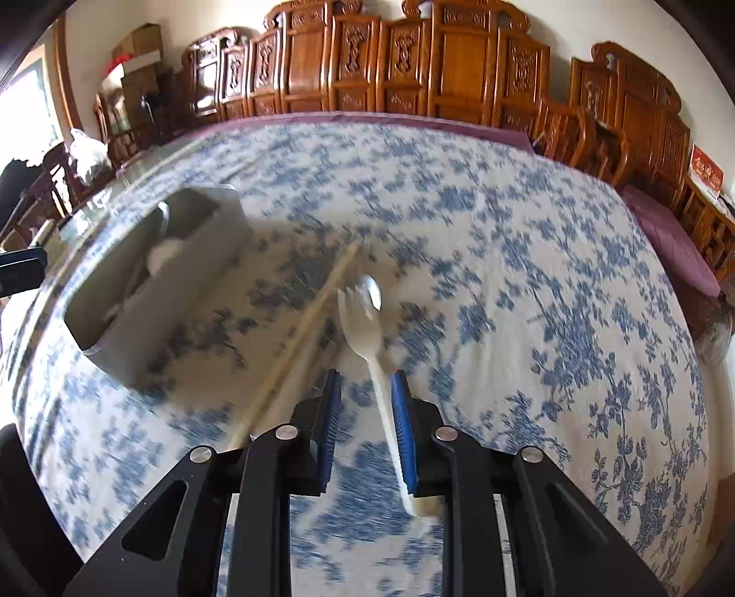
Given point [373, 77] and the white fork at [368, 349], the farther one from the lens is point [373, 77].
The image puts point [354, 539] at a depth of 11.5 centimetres.
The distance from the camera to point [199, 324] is 20.6 centimetres.
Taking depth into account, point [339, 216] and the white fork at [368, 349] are 16.1 centimetres apart.
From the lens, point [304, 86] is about 99.4 centimetres away.
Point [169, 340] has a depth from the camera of 19.7 centimetres.
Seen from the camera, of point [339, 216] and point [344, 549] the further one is point [339, 216].
